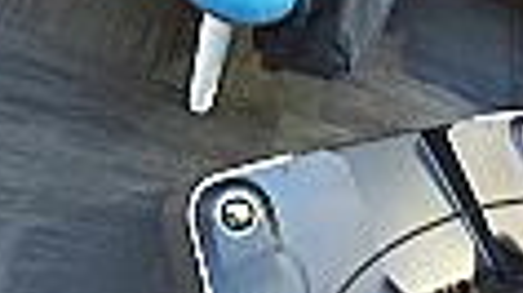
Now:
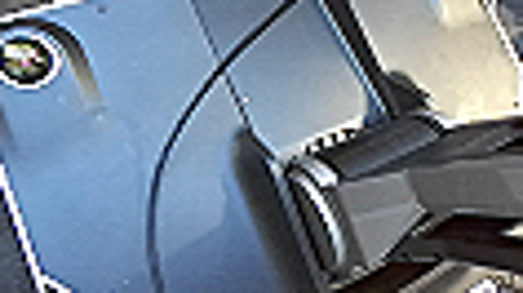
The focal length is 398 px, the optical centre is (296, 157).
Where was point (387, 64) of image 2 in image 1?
[498, 229]
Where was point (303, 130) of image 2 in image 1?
[427, 280]
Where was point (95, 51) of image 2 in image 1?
[281, 205]
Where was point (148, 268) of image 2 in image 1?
out of view
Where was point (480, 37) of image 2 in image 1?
out of view
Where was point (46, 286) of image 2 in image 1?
out of view
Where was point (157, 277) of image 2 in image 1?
out of view
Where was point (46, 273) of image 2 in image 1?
out of view
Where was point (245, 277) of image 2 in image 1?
out of view
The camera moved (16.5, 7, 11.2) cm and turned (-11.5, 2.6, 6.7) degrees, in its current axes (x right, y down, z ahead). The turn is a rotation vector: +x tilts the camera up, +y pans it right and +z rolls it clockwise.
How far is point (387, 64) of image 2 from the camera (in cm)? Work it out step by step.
In image 1: (498, 229)
Lens distortion: small
With the camera's turn undone = (498, 229) rotated by (11.5, -2.6, -6.7) degrees = (476, 126)
Shift in x = 476 - 387 = 89 px
Pixels from centre = 476 - 296 = 180 px
Depth = (focal length * move right - pixels from centre * move ahead) / shift = (398 * 16.5 - 180 * 11.2) / 89 = (6567 - 2016) / 89 = 4551 / 89 = 51.1 cm
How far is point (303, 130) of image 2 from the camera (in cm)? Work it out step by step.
In image 1: (427, 280)
Lens distortion: small
With the camera's turn undone = (427, 280) rotated by (11.5, -2.6, -6.7) degrees = (411, 182)
Shift in x = 411 - 303 = 108 px
Pixels from centre = 411 - 296 = 115 px
Depth = (focal length * move right - pixels from centre * move ahead) / shift = (398 * 16.5 - 115 * 11.2) / 108 = (6567 - 1288) / 108 = 5279 / 108 = 48.9 cm
